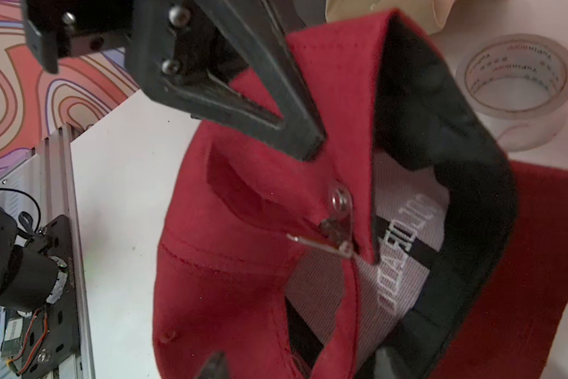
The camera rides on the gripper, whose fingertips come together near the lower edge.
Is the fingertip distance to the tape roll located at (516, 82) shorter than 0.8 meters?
yep
